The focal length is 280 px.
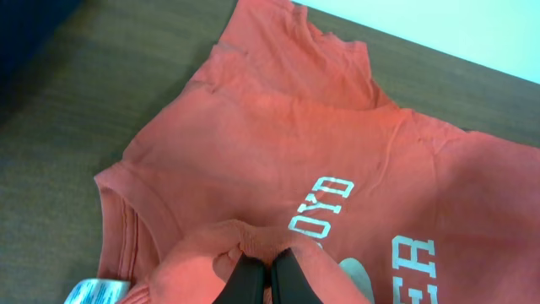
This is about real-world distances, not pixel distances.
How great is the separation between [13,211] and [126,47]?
179 mm

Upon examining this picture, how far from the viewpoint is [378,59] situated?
371 millimetres

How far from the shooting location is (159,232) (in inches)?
8.78

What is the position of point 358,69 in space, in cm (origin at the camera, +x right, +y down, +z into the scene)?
(11.0, -10.4, 34.3)

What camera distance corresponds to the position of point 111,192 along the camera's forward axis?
223 mm

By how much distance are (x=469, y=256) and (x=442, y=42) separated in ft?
0.973

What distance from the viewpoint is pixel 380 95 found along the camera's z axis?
33.0 cm

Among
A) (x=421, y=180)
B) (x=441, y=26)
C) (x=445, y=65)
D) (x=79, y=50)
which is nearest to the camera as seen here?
(x=79, y=50)

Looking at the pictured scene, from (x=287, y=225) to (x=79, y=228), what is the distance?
172mm

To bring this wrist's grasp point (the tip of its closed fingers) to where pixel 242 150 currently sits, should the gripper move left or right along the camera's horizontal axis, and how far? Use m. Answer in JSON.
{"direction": "left", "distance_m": 0.026}

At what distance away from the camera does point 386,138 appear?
1.054 ft

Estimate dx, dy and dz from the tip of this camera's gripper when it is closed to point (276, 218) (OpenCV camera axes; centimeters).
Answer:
(0.6, 2.7, 15.9)

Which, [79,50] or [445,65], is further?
[445,65]

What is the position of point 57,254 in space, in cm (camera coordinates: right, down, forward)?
(-16.1, 7.7, 20.5)

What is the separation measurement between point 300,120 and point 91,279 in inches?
9.06

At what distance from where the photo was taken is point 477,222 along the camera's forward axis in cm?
31.3

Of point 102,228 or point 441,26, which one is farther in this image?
point 441,26

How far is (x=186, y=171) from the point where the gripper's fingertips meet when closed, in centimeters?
16.8

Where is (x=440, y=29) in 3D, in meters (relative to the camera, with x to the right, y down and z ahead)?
(0.237, -0.173, 0.380)

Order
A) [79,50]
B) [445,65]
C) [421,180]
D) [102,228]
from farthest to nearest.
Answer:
[445,65], [421,180], [79,50], [102,228]

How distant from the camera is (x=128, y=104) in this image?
0.262 metres

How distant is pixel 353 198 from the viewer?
0.282 m

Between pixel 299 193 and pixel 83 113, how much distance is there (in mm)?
215

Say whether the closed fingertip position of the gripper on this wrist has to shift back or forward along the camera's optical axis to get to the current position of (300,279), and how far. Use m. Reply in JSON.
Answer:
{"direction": "back", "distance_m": 0.032}

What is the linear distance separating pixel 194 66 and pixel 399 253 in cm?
28.9

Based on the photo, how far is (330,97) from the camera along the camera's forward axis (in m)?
0.318

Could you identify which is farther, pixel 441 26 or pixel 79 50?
pixel 441 26
